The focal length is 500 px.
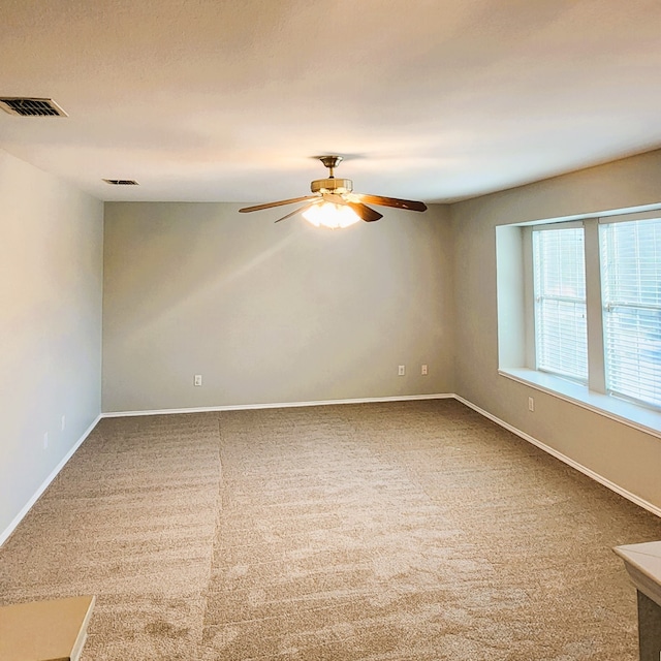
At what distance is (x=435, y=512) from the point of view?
3186 millimetres

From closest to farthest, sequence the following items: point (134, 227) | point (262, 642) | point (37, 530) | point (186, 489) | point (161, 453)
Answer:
point (262, 642), point (37, 530), point (186, 489), point (161, 453), point (134, 227)

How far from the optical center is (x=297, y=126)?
8.20 feet

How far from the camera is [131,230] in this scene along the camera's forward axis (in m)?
5.39

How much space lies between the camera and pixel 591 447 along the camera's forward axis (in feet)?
12.3

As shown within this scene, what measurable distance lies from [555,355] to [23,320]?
4.39m

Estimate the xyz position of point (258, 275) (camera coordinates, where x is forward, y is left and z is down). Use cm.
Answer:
(566, 81, -63)

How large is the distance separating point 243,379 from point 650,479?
3.96 metres

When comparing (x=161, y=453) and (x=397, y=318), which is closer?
(x=161, y=453)

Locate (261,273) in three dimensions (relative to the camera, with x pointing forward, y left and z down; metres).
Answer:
(5.66, 0.78, -0.65)

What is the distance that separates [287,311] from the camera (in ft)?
18.8

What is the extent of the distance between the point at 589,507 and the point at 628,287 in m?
1.65

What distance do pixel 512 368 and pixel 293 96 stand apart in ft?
12.6

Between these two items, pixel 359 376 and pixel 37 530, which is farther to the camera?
pixel 359 376

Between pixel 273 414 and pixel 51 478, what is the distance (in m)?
2.26

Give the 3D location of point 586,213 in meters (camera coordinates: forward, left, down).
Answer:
(3.77, -1.93, -0.88)

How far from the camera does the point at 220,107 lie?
2.19 meters

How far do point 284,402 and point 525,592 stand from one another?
375 cm

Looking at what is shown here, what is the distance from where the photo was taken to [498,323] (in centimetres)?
506

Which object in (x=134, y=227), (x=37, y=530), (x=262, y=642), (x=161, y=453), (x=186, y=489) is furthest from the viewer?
(x=134, y=227)

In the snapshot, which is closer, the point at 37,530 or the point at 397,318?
the point at 37,530

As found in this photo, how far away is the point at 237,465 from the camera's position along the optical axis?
406 centimetres

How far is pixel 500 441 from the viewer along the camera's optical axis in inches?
178
